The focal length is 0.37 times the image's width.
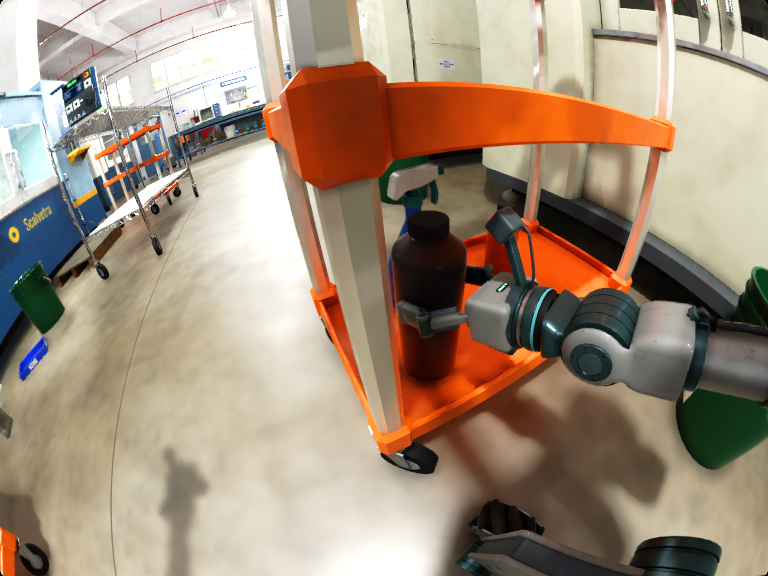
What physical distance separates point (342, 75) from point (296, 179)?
35.5 centimetres

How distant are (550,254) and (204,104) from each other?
1291.4cm

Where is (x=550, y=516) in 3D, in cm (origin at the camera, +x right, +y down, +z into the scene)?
(28.6, 39.3, 32.5)

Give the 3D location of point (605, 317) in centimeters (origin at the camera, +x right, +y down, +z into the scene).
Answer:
(16.7, 2.2, 17.1)

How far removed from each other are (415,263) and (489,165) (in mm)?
1065

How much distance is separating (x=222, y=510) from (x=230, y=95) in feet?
42.208

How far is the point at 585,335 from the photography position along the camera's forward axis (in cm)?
17.8

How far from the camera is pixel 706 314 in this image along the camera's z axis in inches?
4.35

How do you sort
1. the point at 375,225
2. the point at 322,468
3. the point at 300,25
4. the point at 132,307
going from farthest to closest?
the point at 132,307 > the point at 322,468 > the point at 375,225 > the point at 300,25

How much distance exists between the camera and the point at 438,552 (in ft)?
1.041

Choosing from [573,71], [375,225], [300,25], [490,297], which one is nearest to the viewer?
[300,25]

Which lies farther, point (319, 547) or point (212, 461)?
point (212, 461)

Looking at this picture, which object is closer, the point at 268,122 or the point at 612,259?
the point at 268,122

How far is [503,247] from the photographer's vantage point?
0.565 metres

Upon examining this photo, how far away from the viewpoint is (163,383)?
62.3cm

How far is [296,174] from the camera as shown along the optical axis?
42.6 centimetres

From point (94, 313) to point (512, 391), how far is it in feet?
5.943

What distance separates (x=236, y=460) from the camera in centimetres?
46.6

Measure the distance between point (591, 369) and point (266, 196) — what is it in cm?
199.6

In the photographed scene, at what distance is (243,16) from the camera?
6.530 metres

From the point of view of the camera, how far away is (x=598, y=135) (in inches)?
8.03

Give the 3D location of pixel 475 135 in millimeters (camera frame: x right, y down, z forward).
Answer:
(57, -96, 157)

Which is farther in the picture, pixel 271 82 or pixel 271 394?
pixel 271 394
